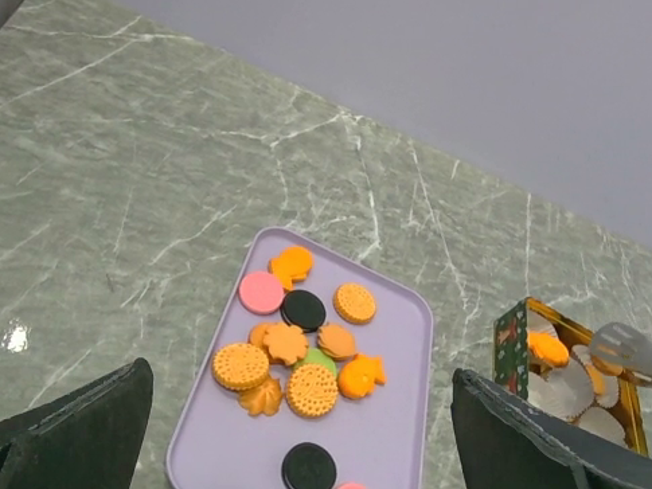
1. To remove the part of the lilac rectangular plastic tray at (225,453) from the shot by discarding one half, left or right, which half goes?
left
2. If each half of the frame held a separate inventory, which half's inventory, right or left, would be missing the lilac rectangular plastic tray at (225,453)?
right
